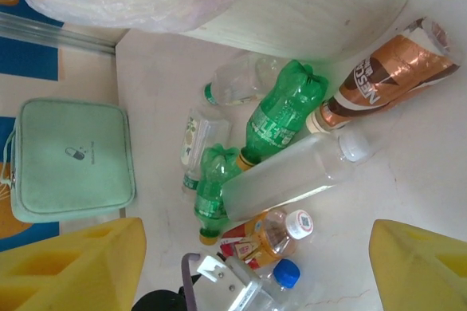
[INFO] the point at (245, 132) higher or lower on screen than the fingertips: higher
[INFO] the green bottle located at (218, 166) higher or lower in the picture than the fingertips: higher
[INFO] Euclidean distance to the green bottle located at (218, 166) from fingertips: 13.8 in
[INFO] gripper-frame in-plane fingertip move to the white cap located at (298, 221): right by 1.9 in, down by 7.5 in
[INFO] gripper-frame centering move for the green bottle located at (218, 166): left by 2.1 in, down by 7.1 in
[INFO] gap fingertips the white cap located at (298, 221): 11.0 in
